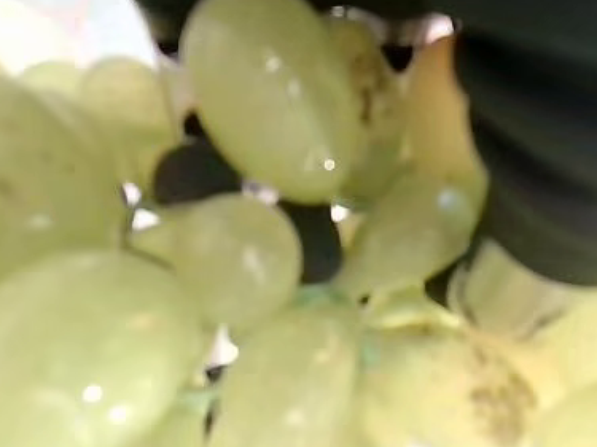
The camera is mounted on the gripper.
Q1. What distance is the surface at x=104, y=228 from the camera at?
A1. 9.0 cm

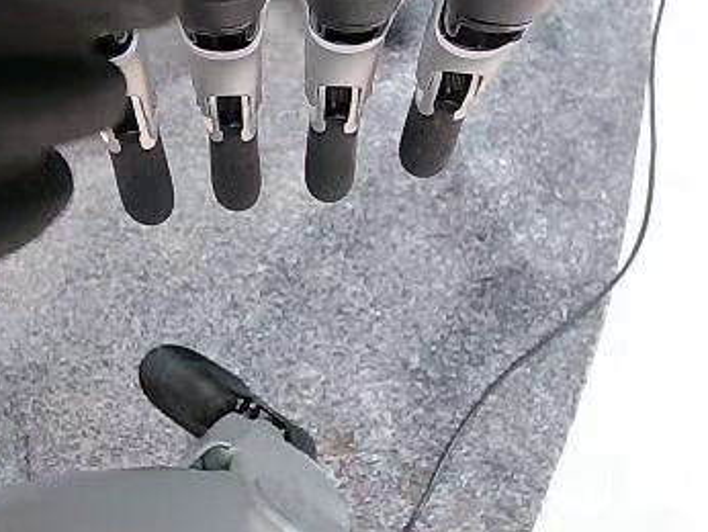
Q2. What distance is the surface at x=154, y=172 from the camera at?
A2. 16.7 cm

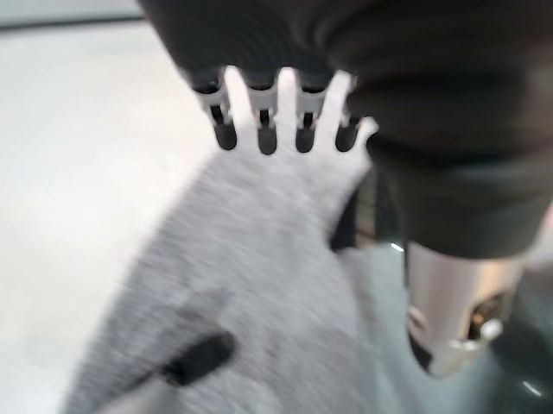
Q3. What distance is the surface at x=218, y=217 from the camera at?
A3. 68.0 cm

